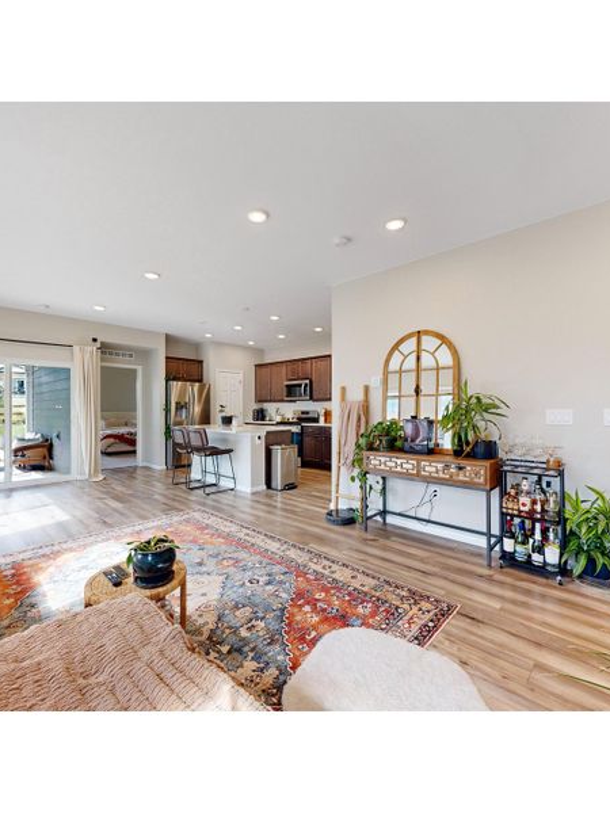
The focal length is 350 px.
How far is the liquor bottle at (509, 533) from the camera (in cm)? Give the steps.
Opposite edges: (508, 515), (508, 555)
Real size ≈ 29.6 cm
Size in pixels = 555 − 515 = 40 px
Depth = focal length × real size / size in pixels = 350 × 29.6 / 40 = 259.0 cm
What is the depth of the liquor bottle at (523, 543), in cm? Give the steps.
Opposite edges: (522, 518), (522, 562)
Real size ≈ 31.5 cm
Size in pixels = 562 − 518 = 44 px
Depth = focal length × real size / size in pixels = 350 × 31.5 / 44 = 250.6 cm
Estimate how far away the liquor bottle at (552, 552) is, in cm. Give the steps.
Opposite edges: (551, 526), (553, 571)
Real size ≈ 30.8 cm
Size in pixels = √((553 − 551)² + (571 − 526)²) = 45 px
Depth = focal length × real size / size in pixels = 350 × 30.8 / 45 = 239.6 cm
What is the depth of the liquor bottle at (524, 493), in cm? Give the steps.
Opposite edges: (524, 477), (525, 512)
Real size ≈ 25.3 cm
Size in pixels = √((525 − 524)² + (512 − 477)²) = 35 px
Depth = focal length × real size / size in pixels = 350 × 25.3 / 35 = 253.0 cm
